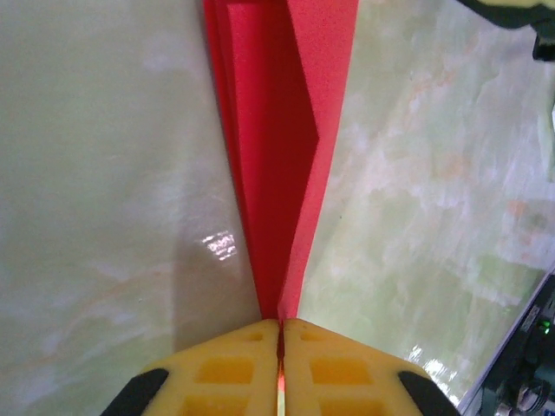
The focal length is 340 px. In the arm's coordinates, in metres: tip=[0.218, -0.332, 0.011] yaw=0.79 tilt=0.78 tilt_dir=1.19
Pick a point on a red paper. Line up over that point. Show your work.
Red paper: pixel (280, 52)
Spot straight below the gripper: (281, 314)
Error right in the picture: about -0.007 m
Error up in the picture: about 0.066 m
Picture right, in the arm's axes = (cos(yaw), sin(yaw)) = (cos(0.79), sin(0.79)) = (0.704, 0.710)
Picture up, in the arm's axes = (-sin(yaw), cos(yaw)) = (-0.710, 0.704)
Move = error right * picture right + error up * picture up = -0.007 * (0.704, 0.710) + 0.066 * (-0.710, 0.704) = (-0.052, 0.041) m
Target = tip + move = (0.218, -0.332) + (-0.052, 0.041) = (0.166, -0.291) m
Distance to move = sqrt((-0.052)^2 + 0.041^2) = 0.066 m
Lined up already (within 0.02 m)? 0.066 >= 0.02, so no
